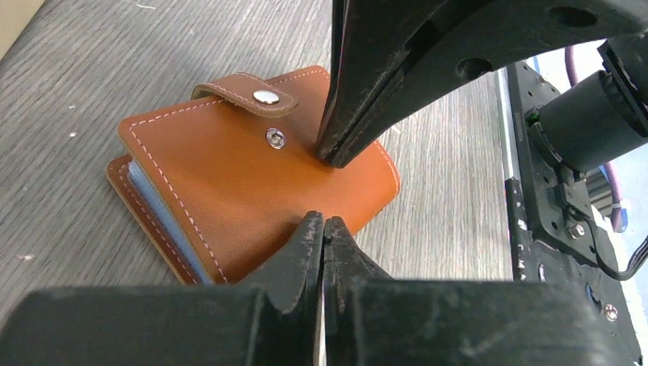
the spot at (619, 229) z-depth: 13 in
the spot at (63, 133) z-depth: 5 in
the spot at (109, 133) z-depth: 6 in
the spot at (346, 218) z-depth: 6 in
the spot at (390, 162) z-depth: 7 in
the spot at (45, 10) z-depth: 6 in
